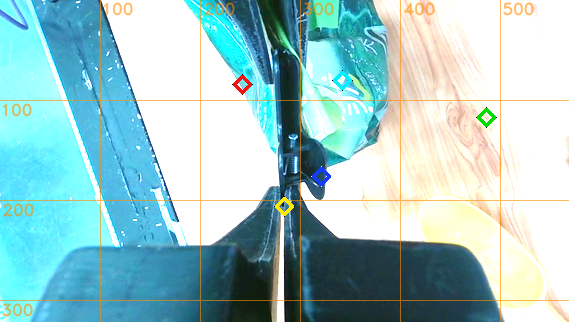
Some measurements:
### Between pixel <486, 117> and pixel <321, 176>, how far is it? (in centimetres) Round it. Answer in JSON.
{"estimate_cm": 22}

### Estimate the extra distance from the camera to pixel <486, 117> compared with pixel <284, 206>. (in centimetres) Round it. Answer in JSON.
{"estimate_cm": 16}

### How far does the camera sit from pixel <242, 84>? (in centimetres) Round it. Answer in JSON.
{"estimate_cm": 28}

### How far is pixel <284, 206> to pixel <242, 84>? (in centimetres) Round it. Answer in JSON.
{"estimate_cm": 19}

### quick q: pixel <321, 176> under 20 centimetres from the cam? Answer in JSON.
{"estimate": true}

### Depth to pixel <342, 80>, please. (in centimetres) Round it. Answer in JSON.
{"estimate_cm": 18}

